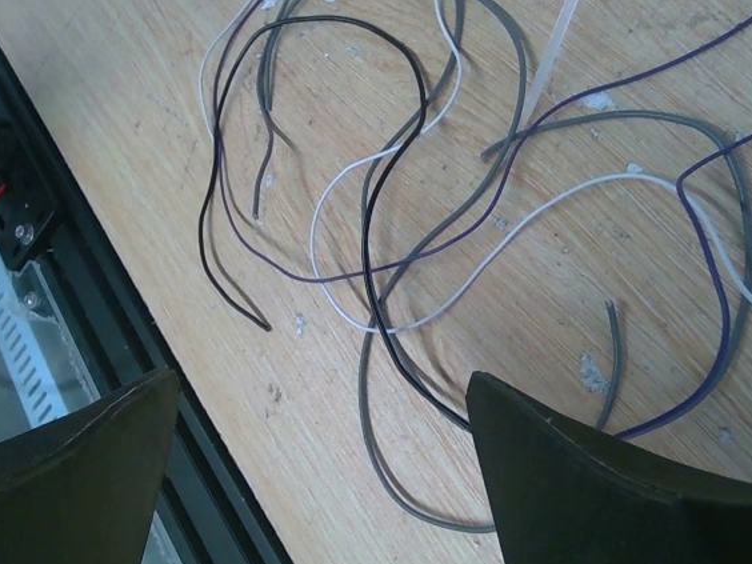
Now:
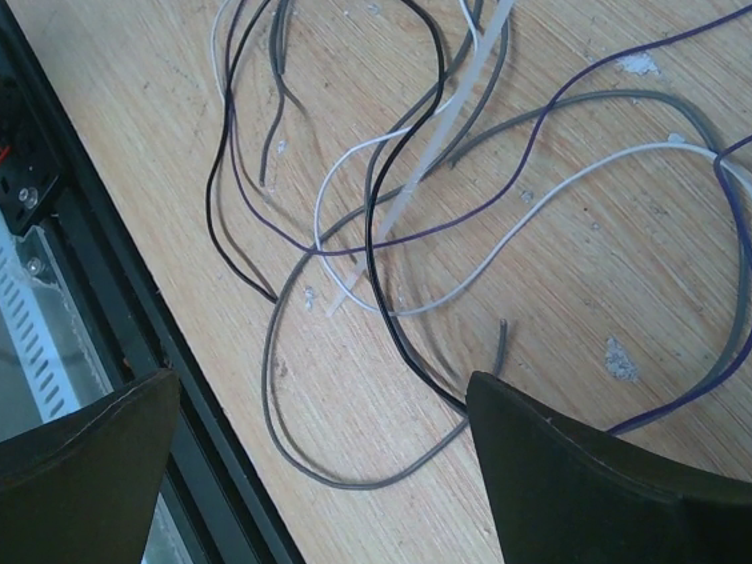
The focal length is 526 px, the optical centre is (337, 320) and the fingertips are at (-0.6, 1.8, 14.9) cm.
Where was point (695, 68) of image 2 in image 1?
[648, 104]
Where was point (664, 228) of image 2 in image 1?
[628, 251]
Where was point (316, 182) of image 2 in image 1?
[304, 213]
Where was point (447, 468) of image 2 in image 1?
[437, 484]
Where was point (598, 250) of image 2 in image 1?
[568, 272]
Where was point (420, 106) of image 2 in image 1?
[404, 131]
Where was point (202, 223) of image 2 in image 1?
[194, 255]
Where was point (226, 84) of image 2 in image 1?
[214, 122]
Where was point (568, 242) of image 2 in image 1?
[541, 265]
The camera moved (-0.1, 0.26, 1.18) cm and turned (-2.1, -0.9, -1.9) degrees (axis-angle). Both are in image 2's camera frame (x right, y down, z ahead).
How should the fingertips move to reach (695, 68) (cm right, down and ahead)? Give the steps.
Match in image 1: (648, 104)
Lens distortion: small
Without the rotation = (648, 104) rotated by (2.1, 0.9, 1.9) degrees = (672, 90)
Shift in x = 672 - 695 = -23 px
Pixels from centre = 672 - 337 = 335 px
Depth = (focal length * move right - pixels from centre * move ahead) / shift = (526 * (-0.1) - 335 * 1.18) / (-23) = (-52.6 - 395.3) / (-23) = -447.9 / (-23) = 19.5 cm
Right of the camera ~ 13.5 cm
Down from the camera ~ -9.5 cm
From the fingertips = (right, down, depth) - fingertips = (13.5, -9.5, 19.5) - (-0.6, 1.8, 14.9) = (14.1, -11.3, 4.6) cm
Would the fingertips close on that exact spot? no
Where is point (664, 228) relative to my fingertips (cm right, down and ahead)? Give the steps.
Match in image 1: (628, 251)
Lens distortion: small
Without the rotation = (628, 251) rotated by (2.1, 0.9, 1.9) degrees = (643, 241)
Shift in x = 643 - 664 = -21 px
Pixels from centre = 643 - 337 = 306 px
Depth = (focal length * move right - pixels from centre * move ahead) / shift = (526 * (-0.1) - 306 * 1.18) / (-21) = (-52.6 - 361.08) / (-21) = -413.68 / (-21) = 19.7 cm
Right of the camera ~ 12.4 cm
Down from the camera ~ -3.5 cm
From the fingertips = (right, down, depth) - fingertips = (12.4, -3.5, 19.7) - (-0.6, 1.8, 14.9) = (13.0, -5.3, 4.8) cm
Would the fingertips close on that exact spot? no
